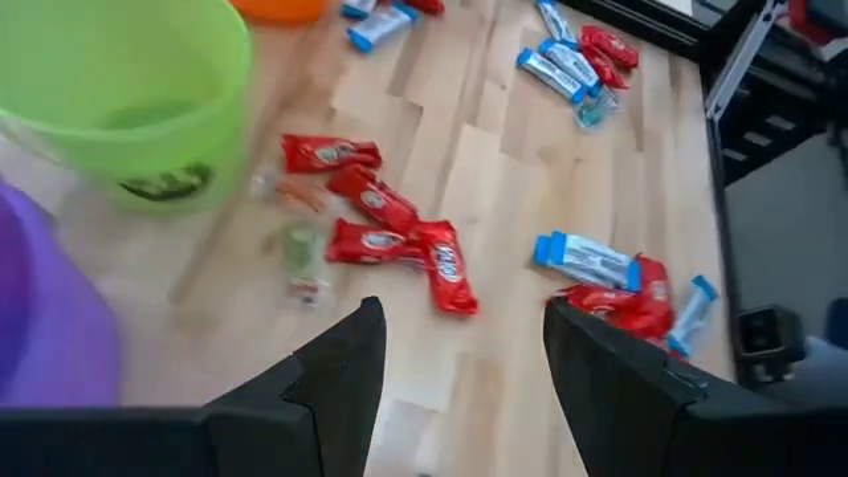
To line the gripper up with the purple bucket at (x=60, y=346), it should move 0.161 metres to the left and 0.044 metres down.
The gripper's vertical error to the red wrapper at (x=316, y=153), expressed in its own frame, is 0.002 metres up.
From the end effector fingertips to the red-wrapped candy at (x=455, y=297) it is 0.246 metres.
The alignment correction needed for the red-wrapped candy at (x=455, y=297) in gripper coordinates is 0.011 metres to the right and 0.107 metres down.
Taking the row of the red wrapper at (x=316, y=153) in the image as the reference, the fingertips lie below it.
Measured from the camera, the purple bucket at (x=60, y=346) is 0.173 metres away.
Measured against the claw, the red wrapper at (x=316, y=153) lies left.
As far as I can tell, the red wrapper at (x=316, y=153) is 0.369 metres from the camera.
